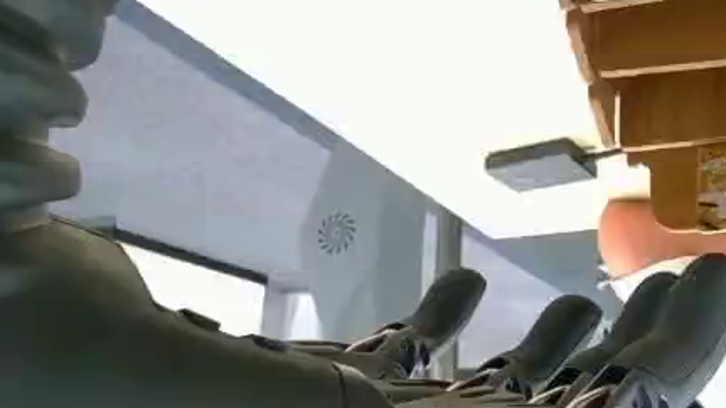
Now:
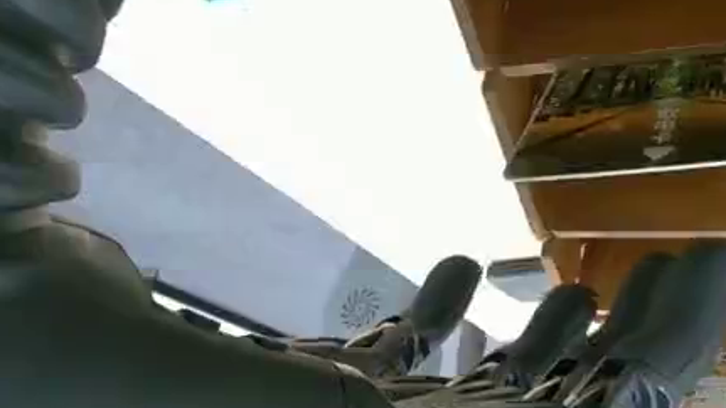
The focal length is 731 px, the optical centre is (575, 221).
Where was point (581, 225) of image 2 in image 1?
[631, 62]
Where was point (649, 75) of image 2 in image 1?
out of view
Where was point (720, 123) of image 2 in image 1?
out of view
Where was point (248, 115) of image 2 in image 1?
[253, 16]
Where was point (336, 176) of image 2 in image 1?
[337, 75]
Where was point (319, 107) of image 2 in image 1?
[324, 1]
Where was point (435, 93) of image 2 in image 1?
out of view
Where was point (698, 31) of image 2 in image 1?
out of view
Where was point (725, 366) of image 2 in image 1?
out of view
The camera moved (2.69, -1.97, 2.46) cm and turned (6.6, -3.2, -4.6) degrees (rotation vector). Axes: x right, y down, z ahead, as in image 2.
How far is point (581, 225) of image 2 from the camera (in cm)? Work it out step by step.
Same point in image 1: (631, 62)
Lens distortion: small
Corrected for the turn = (631, 62) rotated by (-6.6, 3.2, 4.6) degrees = (680, 154)
Parallax in x = 680 − 581 = 99 px
Pixels from centre = 680 − 575 = 105 px
Depth = (focal length × move right − pixels from centre × move ahead) ÷ parallax = (731 × 2.69 − 105 × 2.46) ÷ 99 = (1966.39 − 258.3) ÷ 99 = 1708.09 ÷ 99 = 17.3 cm
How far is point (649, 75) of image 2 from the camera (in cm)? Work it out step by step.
Same point in image 1: out of view, so can't triangulate
Depth ≈ 14.4 cm
